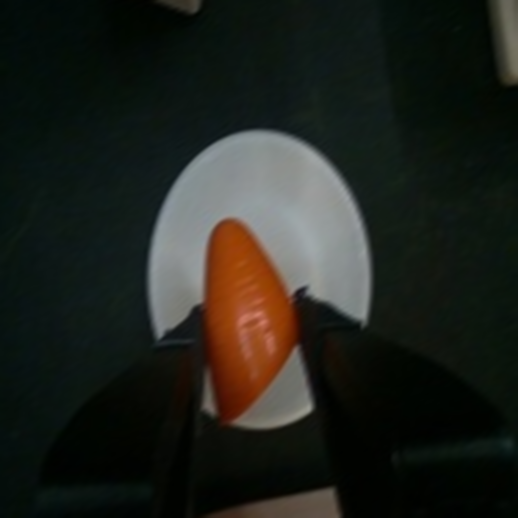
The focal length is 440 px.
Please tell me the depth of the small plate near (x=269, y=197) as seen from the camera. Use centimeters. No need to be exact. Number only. 24
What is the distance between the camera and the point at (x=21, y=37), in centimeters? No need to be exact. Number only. 24
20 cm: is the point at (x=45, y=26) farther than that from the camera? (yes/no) yes
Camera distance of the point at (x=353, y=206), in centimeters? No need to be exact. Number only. 24
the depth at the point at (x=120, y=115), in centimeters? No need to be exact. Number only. 24
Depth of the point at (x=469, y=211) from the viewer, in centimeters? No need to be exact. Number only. 25
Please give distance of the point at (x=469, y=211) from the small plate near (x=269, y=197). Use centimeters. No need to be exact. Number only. 11
